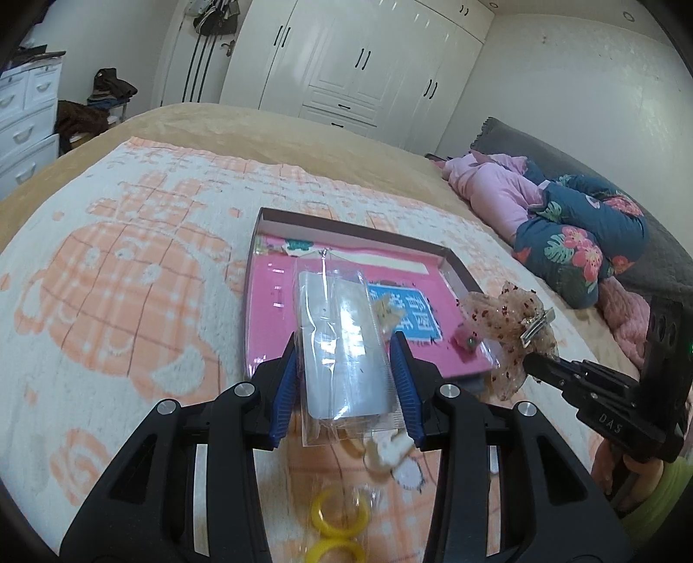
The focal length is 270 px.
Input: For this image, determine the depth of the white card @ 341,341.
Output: 0.113 metres
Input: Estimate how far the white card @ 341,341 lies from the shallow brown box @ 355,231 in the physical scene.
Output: 0.268 metres
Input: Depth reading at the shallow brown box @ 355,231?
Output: 0.365 metres
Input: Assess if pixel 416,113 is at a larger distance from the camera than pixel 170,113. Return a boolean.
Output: true
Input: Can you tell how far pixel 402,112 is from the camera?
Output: 2.366 metres
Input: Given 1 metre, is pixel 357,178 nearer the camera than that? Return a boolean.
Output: true
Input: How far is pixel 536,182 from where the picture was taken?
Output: 1.220 metres
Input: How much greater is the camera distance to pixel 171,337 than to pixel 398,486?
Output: 0.031 metres
